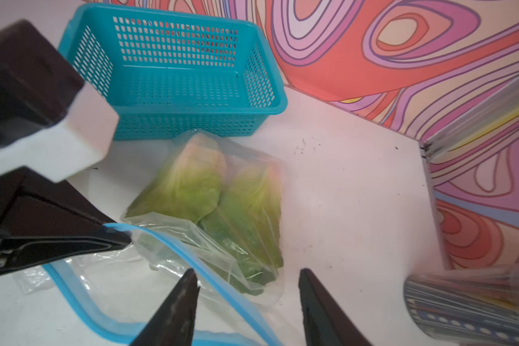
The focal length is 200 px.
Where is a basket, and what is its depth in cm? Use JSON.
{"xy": [171, 15], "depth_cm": 41.7}
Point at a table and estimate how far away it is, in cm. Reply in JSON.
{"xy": [344, 187], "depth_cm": 42.2}
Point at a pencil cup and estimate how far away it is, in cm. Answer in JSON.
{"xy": [469, 310], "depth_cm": 25.5}
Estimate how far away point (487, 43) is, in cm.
39.4
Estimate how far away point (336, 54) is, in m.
0.494
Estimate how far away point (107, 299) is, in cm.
26.0
